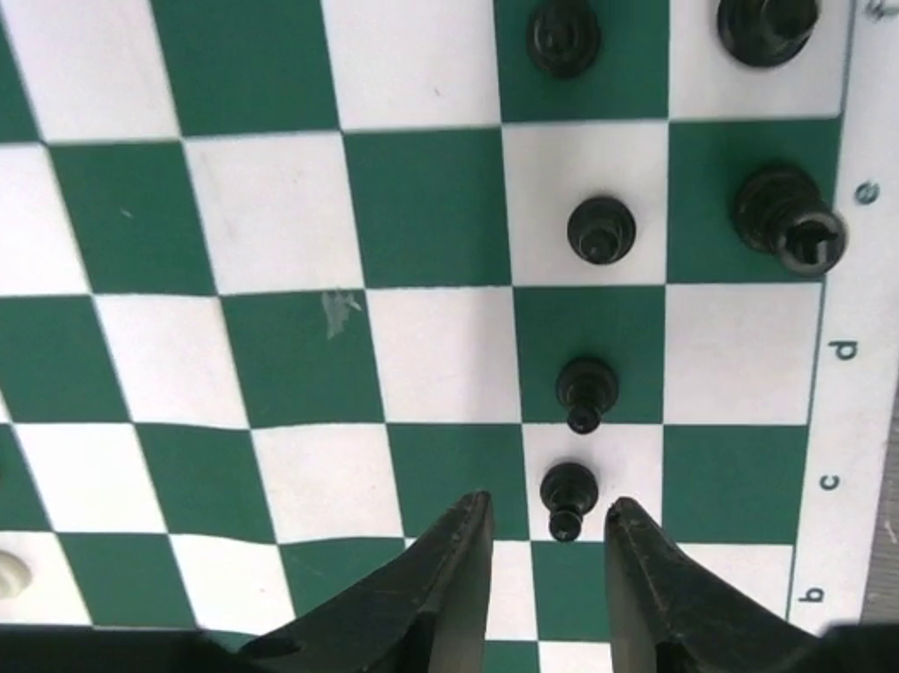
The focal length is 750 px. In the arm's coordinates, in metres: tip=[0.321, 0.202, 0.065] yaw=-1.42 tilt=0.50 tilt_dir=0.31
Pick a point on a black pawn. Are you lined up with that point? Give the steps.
Black pawn: pixel (569, 485)
Going straight down, the gripper lands at: (562, 418)
Gap right in the image ≈ 0.002 m
Gap up in the image ≈ -0.018 m
Image right, in the arm's axes = (cos(yaw), sin(yaw)) = (cos(-1.42), sin(-1.42)) = (0.150, -0.989)
Image up, in the arm's axes = (-sin(yaw), cos(yaw)) = (0.989, 0.150)
Move = gap right × image right + gap up × image up = 0.002 × (0.150, -0.989) + (-0.018) × (0.989, 0.150) = (-0.018, -0.005) m
Goal = tip + move = (0.321, 0.202) + (-0.018, -0.005) = (0.303, 0.197) m
Length of the move = √((-0.018)² + (-0.005)²) = 0.019 m
Lined up (within 0.02 m)? 0.019 < 0.02, so yes
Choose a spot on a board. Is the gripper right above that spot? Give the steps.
Board: pixel (260, 296)
Going straight down, the gripper lands at: (562, 418)
Gap right in the image ≈ -0.076 m
Gap up in the image ≈ 0.032 m
Image right, in the arm's axes = (cos(yaw), sin(yaw)) = (cos(-1.42), sin(-1.42)) = (0.150, -0.989)
Image up, in the arm's axes = (-sin(yaw), cos(yaw)) = (0.989, 0.150)
Move = gap right × image right + gap up × image up = -0.076 × (0.150, -0.989) + 0.032 × (0.989, 0.150) = (0.020, 0.080) m
Goal = tip + move = (0.321, 0.202) + (0.020, 0.080) = (0.341, 0.282) m
Length of the move = √(0.020² + 0.080²) = 0.082 m
Lined up (within 0.02 m)? 0.082 ≥ 0.02, so no
